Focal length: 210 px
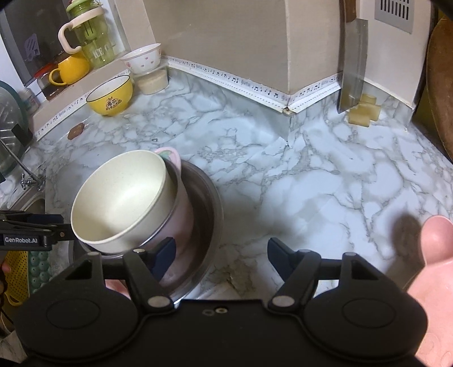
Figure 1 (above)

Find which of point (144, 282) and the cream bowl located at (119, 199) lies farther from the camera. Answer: the cream bowl located at (119, 199)
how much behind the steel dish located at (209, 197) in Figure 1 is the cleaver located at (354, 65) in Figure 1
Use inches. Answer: approximately 2.7 in
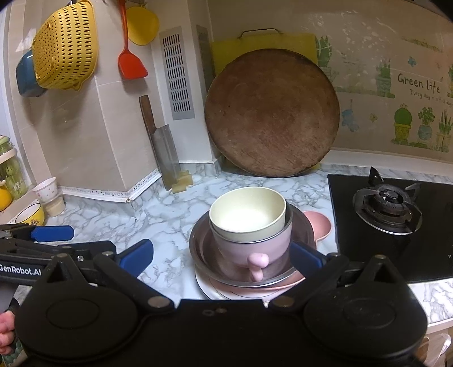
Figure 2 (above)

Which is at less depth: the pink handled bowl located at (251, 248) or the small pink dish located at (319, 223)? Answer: the pink handled bowl
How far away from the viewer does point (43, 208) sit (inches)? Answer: approximately 22.9 in
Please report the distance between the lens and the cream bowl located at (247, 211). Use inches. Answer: approximately 13.6 in
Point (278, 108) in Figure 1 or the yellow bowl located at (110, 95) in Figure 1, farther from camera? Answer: the yellow bowl located at (110, 95) in Figure 1
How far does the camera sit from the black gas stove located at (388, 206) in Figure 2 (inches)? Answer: approximately 14.1 in
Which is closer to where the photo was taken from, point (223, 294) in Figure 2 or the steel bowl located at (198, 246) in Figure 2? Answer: point (223, 294) in Figure 2
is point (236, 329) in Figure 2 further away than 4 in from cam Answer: no
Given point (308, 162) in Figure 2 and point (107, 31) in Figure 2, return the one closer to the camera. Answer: point (107, 31) in Figure 2
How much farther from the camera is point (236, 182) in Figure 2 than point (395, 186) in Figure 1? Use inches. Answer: 15.8 in
